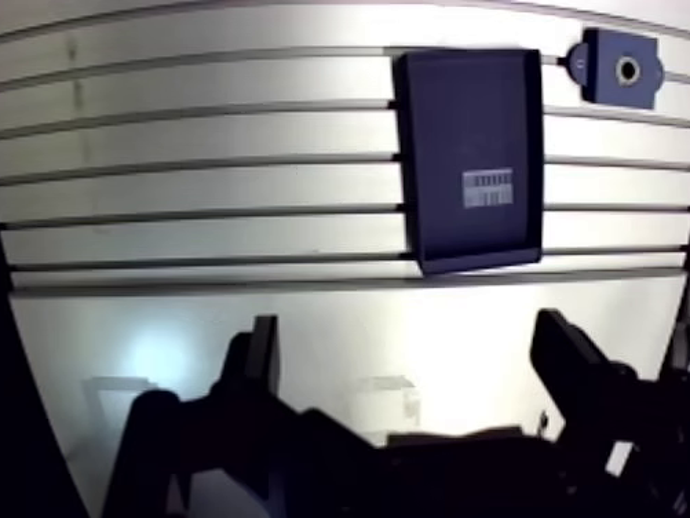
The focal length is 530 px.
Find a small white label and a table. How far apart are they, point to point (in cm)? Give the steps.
Small white label: pixel (488, 188), depth ≈ 49.0 cm
Table: pixel (218, 179), depth ≈ 49.1 cm
Difference in the image plane ≈ 25.9 cm
Depth difference = 49.1 - 49.0 = 0.1 cm
Distance = √(difference in the image plane² + depth difference²) = √(25.9² + 0.1²) = 25.9 cm
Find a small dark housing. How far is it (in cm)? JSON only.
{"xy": [616, 70], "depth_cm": 42.4}
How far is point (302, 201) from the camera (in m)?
0.50
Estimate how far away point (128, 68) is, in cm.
45.2
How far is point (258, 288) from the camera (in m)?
0.53
